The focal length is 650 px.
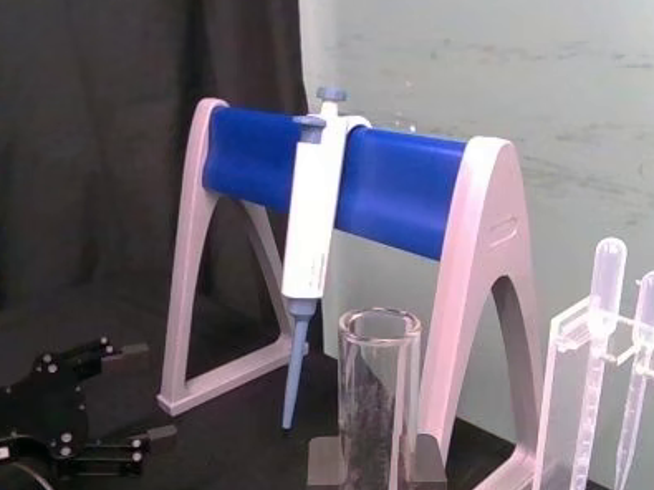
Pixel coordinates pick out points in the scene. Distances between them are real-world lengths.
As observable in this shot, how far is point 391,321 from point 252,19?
0.810 metres

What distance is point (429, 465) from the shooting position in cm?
14.6

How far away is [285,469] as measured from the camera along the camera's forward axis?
53.5cm

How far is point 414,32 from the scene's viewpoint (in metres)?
0.832

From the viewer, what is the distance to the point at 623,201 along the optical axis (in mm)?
714

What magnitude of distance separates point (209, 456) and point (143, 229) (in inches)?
17.14

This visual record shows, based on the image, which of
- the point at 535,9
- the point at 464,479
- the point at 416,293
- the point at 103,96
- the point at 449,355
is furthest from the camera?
the point at 416,293

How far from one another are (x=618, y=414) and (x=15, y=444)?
0.727 meters

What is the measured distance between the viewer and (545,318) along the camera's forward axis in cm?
85.4

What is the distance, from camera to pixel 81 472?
0.413 metres

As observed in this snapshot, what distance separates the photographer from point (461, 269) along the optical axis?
36.2 centimetres

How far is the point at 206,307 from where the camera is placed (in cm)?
80.0

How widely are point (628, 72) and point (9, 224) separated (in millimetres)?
724

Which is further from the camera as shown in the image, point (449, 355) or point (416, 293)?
point (416, 293)

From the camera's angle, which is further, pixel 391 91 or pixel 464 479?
pixel 391 91

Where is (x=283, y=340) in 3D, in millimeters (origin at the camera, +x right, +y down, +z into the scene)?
(-47, 105, 716)

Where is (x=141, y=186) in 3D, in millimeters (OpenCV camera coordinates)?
(-251, -79, 882)

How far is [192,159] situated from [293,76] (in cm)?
40.8

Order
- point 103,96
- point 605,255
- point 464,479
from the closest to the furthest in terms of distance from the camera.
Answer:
point 605,255, point 464,479, point 103,96

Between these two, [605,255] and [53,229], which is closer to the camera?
[605,255]

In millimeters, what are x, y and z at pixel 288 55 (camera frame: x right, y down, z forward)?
(-53, -264, 913)

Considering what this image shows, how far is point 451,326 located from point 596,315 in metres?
0.077

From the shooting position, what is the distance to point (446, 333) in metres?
0.373
